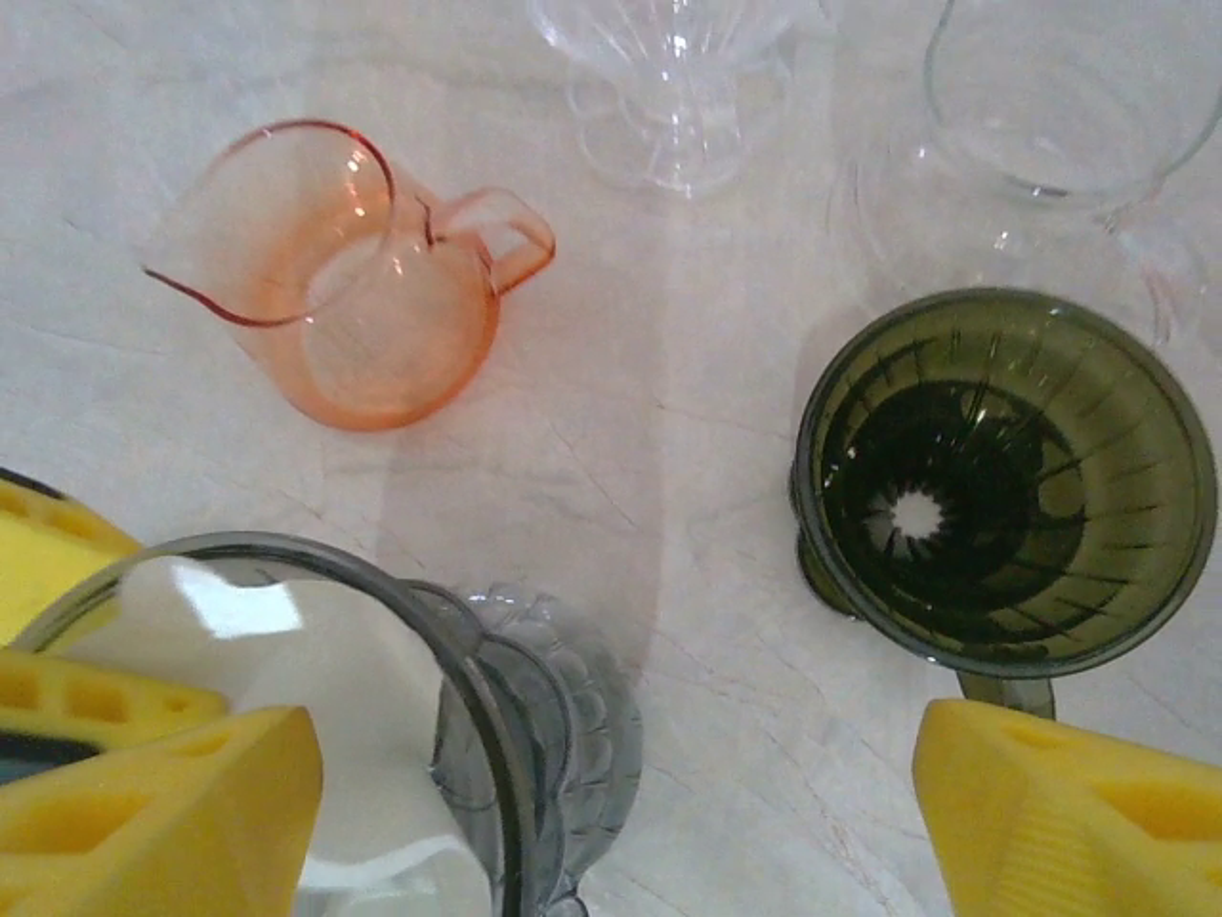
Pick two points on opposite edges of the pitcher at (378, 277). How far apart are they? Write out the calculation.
Physical size ≈ 11.5 cm
Edges: (230, 149), (478, 364)
Size in the image = √((478 − 230)² + (364 − 149)²) = 328 px
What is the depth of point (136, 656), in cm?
12.6
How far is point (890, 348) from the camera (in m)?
0.217
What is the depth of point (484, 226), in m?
0.249
